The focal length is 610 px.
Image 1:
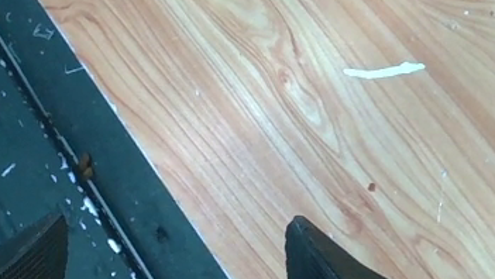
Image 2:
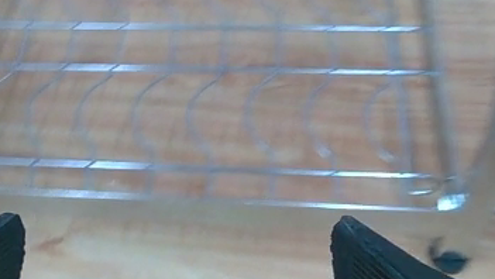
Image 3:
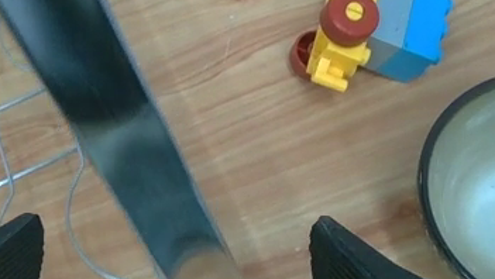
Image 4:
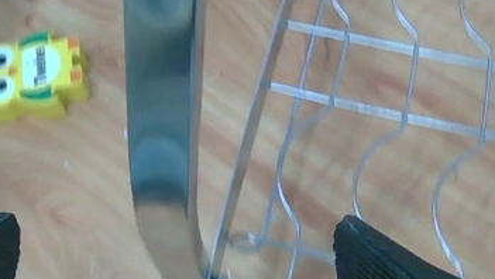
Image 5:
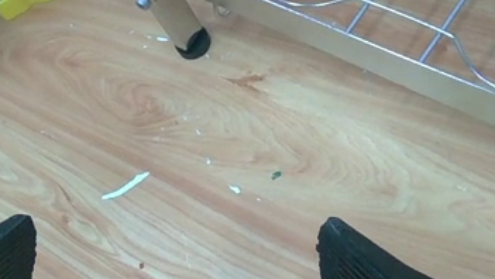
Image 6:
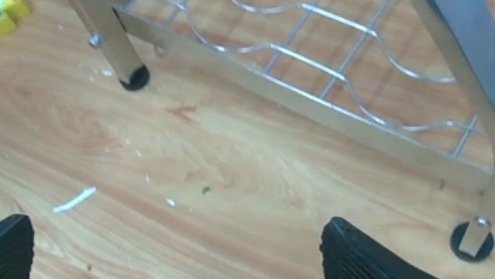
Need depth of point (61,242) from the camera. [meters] 0.41
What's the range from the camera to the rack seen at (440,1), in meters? 0.19
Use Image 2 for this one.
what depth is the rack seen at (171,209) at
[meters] 0.41
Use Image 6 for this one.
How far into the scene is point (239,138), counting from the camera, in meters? 0.42
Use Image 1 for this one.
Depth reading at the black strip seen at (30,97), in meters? 0.31
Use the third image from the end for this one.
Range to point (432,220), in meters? 0.34
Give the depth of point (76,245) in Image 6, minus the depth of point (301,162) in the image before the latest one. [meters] 0.06
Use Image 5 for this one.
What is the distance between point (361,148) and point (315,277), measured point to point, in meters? 0.08
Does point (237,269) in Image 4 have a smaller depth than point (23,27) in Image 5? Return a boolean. True
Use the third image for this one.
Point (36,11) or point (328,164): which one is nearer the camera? point (36,11)
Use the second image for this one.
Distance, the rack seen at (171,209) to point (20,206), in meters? 0.11
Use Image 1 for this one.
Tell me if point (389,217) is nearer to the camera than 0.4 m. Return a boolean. True
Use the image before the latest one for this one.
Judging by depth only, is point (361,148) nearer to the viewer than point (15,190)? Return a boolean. True
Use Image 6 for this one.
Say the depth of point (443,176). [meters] 0.38
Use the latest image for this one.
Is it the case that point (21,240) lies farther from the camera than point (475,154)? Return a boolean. False
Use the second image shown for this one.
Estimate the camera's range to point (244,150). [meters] 0.44
